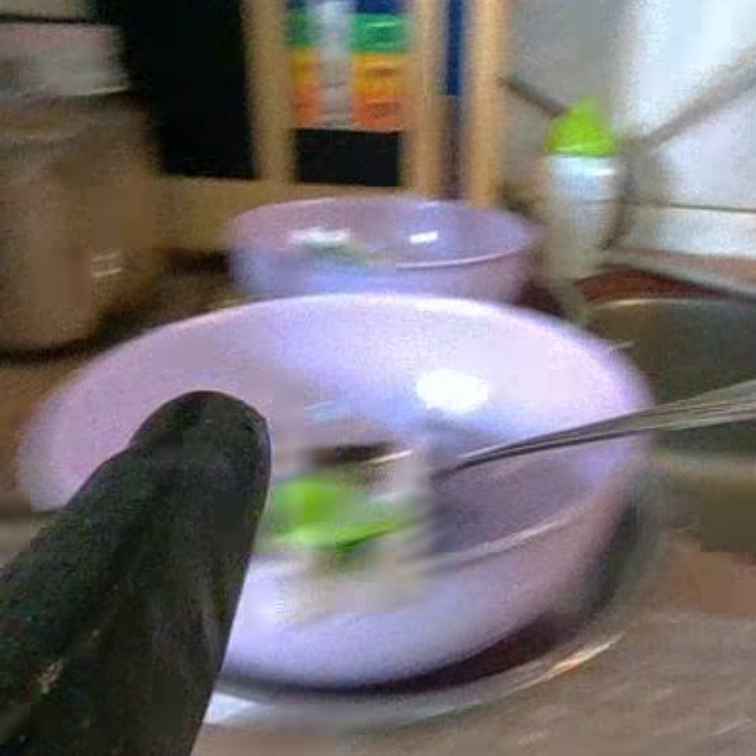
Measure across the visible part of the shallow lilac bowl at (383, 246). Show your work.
Real size ≈ 13.3 cm
Opposite edges: (233, 244), (532, 249)
Apparent size = √((532 - 233)² + (249 - 244)²) = 299 px
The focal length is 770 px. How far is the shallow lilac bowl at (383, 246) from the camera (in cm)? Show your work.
Distance from the camera = focal length · real size / apparent size = 770 · 13.3 / 299 = 34.3 cm
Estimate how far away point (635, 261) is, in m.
0.551
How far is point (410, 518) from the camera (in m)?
0.147
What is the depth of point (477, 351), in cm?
26.0
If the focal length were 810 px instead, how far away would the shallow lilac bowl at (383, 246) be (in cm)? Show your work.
Distance from the camera = focal length · real size / apparent size = 810 · 13.3 / 299 = 36.0 cm
